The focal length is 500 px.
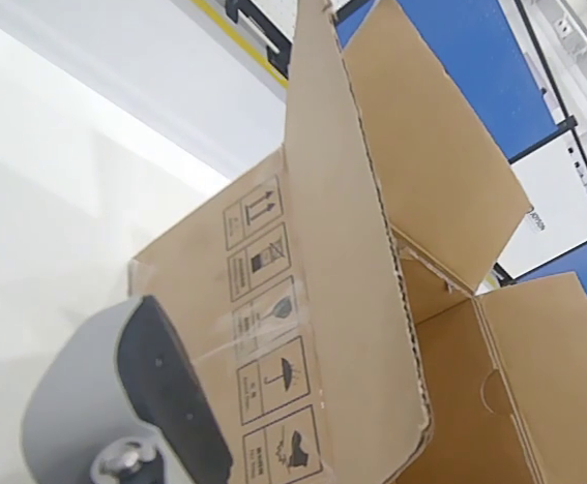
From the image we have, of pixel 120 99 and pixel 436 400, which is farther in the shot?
pixel 120 99

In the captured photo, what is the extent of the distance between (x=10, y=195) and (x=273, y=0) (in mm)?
2335

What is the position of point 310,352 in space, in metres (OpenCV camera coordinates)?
(0.008, 0.056, 0.252)

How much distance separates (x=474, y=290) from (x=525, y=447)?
0.607 feet

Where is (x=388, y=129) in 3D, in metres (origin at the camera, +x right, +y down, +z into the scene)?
(0.072, -0.085, 0.382)

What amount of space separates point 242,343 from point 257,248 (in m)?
0.060

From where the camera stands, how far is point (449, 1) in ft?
7.900

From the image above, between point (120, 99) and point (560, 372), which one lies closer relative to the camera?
point (560, 372)

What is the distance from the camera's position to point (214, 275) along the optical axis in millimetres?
333

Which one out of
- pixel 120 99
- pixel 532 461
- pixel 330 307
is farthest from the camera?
pixel 120 99

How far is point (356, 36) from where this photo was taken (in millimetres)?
342

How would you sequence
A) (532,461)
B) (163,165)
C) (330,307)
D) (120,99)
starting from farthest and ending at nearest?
(120,99), (163,165), (532,461), (330,307)

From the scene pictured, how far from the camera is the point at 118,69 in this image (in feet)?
5.508

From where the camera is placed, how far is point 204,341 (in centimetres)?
31.3

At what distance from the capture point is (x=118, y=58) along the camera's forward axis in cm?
171.1

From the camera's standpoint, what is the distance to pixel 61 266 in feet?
1.220

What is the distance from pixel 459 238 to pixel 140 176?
29.9 cm

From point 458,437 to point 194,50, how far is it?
6.379 feet

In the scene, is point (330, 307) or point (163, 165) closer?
point (330, 307)

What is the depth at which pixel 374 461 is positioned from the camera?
0.587 feet

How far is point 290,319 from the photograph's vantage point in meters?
0.272

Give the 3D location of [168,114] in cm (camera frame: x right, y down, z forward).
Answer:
(-38.6, -40.0, 175.8)

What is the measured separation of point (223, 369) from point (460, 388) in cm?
31.1
